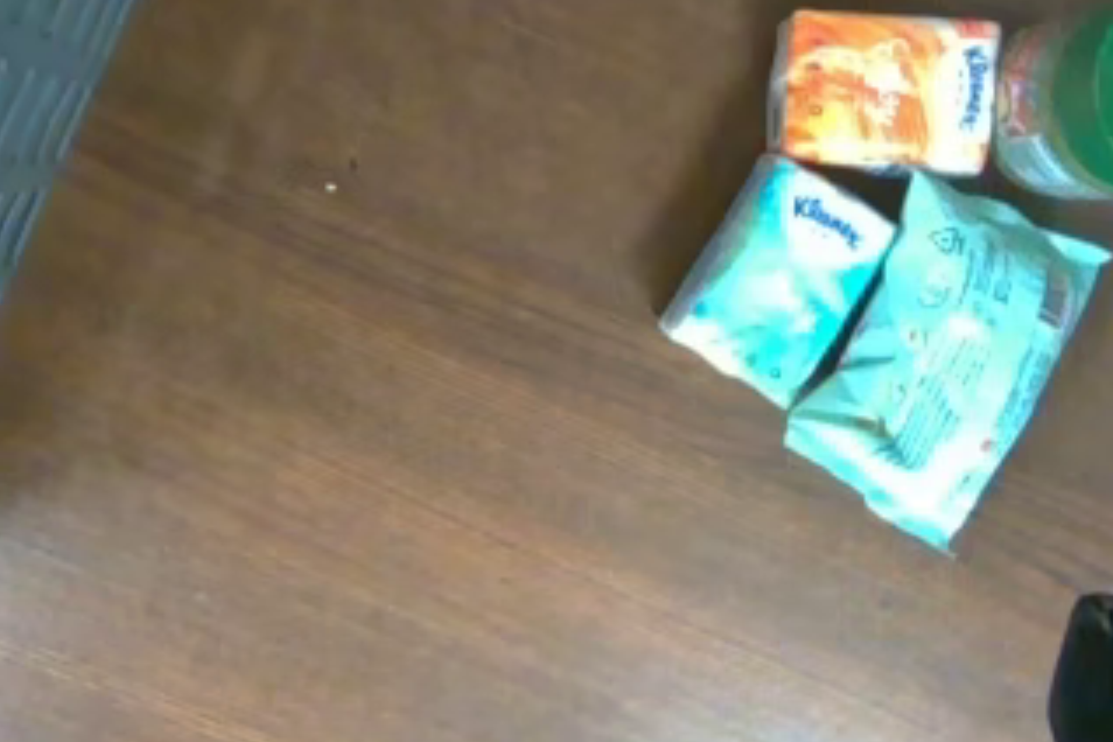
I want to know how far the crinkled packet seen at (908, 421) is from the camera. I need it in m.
It's about 0.384 m away.

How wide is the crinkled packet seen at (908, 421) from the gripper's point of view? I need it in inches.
Approximately 2.5 in.

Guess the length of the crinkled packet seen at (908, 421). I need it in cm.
Maybe 11.4 cm.

